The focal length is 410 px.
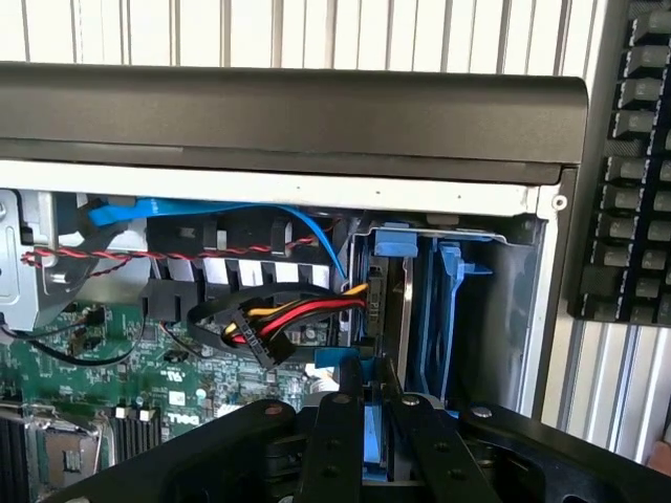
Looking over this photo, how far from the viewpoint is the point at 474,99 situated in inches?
5.45

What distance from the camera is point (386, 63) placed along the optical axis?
30.4 cm

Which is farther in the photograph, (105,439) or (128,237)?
(105,439)

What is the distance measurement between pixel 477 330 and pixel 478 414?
120mm

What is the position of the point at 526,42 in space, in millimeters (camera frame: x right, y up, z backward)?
(137, 153, -291)

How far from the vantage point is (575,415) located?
332 mm

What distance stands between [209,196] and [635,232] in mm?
272

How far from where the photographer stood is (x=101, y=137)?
15.1cm

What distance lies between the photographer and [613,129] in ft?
0.888

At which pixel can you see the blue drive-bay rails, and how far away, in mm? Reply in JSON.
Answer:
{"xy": [450, 313], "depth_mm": 188}

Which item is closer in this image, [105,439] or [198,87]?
[198,87]

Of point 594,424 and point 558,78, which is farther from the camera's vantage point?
point 594,424

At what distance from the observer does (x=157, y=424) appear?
0.341 meters

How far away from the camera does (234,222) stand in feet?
0.731

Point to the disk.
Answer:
(374, 445)

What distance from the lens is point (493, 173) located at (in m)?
0.140

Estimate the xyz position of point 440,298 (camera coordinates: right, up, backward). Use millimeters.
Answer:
(50, -20, -197)

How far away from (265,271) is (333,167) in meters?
0.102

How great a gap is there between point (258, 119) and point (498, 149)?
0.272 feet
